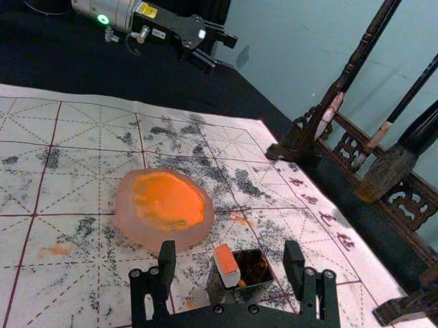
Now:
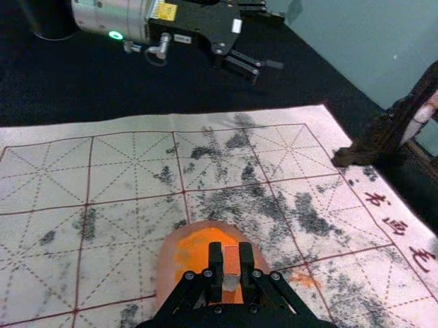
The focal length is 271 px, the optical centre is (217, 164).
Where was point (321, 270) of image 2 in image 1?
[253, 215]
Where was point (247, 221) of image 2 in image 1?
[195, 179]
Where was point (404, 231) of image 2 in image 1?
[315, 202]
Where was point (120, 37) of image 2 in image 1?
[107, 21]
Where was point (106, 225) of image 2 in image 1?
[69, 161]
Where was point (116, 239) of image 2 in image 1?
[79, 171]
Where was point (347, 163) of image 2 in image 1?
[276, 157]
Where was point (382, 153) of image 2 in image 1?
[302, 151]
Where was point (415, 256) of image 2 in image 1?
[322, 217]
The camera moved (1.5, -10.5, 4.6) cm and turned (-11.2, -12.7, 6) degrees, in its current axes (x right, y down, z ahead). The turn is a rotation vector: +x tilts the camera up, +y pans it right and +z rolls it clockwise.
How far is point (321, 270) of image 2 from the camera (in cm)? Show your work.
Match in image 1: (253, 215)
Lens distortion: small
Corrected for the turn = (253, 215) rotated by (11.2, 12.7, -6) degrees = (319, 155)
Parallax in y = 155 − 270 = -115 px
Pixels from centre = 155 − 164 = -9 px
Depth = (focal length × move down − pixels from centre × move ahead) ÷ parallax = (271 × (-10.5) − (-9) × 4.6) ÷ (-115) = (-2845.5 − (-41.4)) ÷ (-115) = -2804.1 ÷ (-115) = 24.4 cm
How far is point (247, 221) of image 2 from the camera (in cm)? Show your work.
Match in image 1: (195, 179)
Lens distortion: small
Corrected for the turn = (195, 179) rotated by (11.2, 12.7, -6) degrees = (254, 125)
Parallax in y = 125 − 221 = -96 px
Pixels from centre = 125 − 164 = -39 px
Depth = (focal length × move down − pixels from centre × move ahead) ÷ parallax = (271 × (-10.5) − (-39) × 4.6) ÷ (-96) = (-2845.5 − (-179.4)) ÷ (-96) = -2666.1 ÷ (-96) = 27.8 cm
